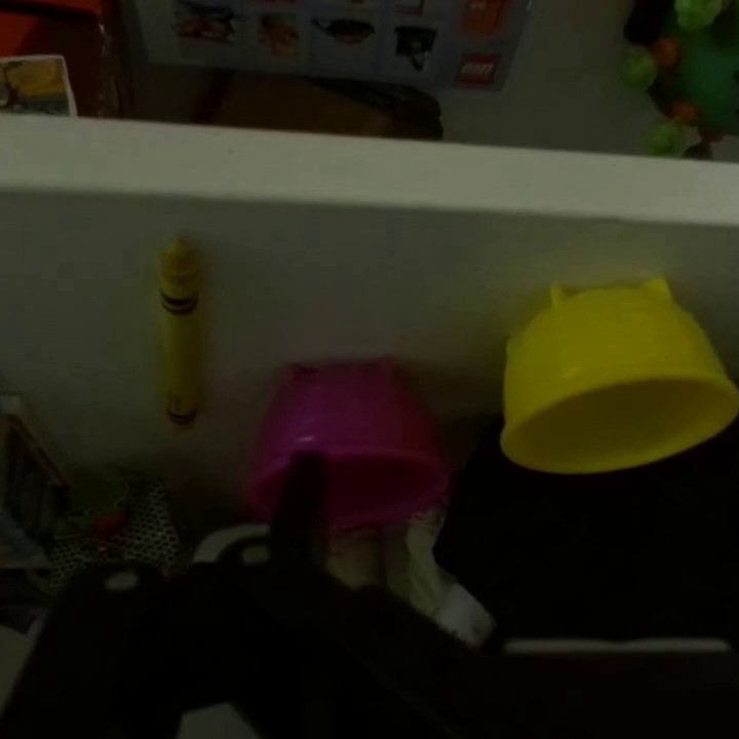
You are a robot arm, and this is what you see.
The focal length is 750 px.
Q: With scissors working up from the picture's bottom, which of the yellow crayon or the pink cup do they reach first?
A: The pink cup
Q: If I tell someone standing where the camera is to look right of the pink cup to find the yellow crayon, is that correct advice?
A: No
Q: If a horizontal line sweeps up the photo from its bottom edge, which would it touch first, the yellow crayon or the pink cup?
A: The pink cup
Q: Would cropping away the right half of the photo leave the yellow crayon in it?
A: Yes
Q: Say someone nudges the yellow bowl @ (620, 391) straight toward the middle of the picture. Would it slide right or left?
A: Left
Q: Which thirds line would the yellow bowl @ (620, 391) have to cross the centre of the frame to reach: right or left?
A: Left
